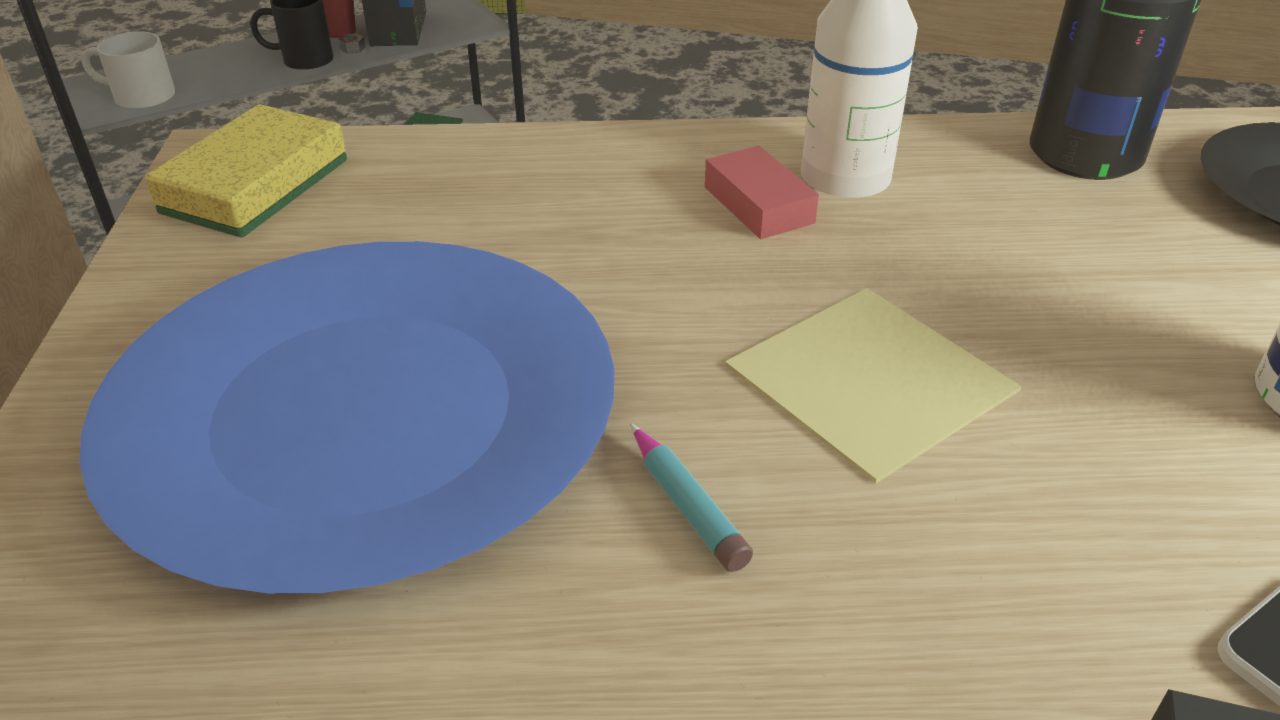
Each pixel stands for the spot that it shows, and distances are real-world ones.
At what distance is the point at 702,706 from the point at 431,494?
0.524ft

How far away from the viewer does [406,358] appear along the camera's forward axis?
0.562 meters

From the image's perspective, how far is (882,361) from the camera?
22.10 inches

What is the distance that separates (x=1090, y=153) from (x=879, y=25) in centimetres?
17.9

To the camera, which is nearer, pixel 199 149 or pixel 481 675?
pixel 481 675

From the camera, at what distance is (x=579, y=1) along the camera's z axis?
322.2cm

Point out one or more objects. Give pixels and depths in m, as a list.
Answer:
- tile (872,382): 0.549 m
- marker (694,503): 0.470 m

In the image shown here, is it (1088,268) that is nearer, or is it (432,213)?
(1088,268)

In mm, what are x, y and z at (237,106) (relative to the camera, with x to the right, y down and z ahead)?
(-1066, -671, 2814)

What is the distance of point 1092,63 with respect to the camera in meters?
0.661

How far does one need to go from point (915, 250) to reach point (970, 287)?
0.045 m

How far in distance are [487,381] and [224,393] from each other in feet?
0.437

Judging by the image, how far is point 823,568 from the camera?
0.460 metres

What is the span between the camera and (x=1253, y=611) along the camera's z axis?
0.433m

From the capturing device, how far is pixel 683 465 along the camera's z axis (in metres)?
0.491

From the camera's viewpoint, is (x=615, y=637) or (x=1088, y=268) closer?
(x=615, y=637)

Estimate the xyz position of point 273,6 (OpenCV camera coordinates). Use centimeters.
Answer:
(-51.9, -50.1, 150.6)

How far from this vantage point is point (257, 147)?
687 mm
